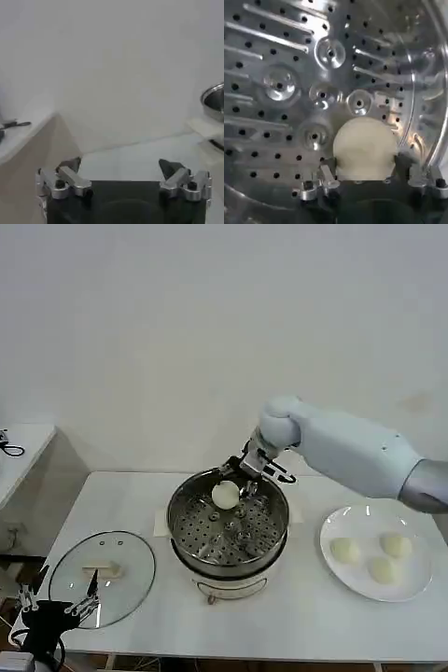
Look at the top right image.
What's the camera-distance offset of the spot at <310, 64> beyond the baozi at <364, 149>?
5.4cm

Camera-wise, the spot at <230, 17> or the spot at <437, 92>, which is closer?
The spot at <230, 17>

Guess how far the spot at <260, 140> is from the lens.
23.6cm

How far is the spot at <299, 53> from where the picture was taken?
24.1cm

